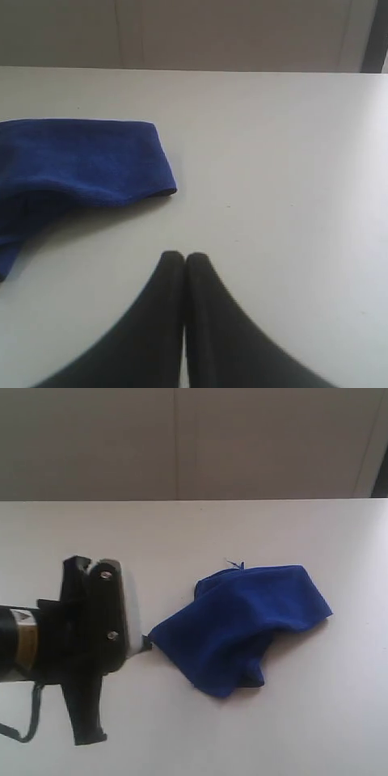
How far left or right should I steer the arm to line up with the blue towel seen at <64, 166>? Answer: 4.3 in left
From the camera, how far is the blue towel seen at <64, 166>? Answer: 14.8 in
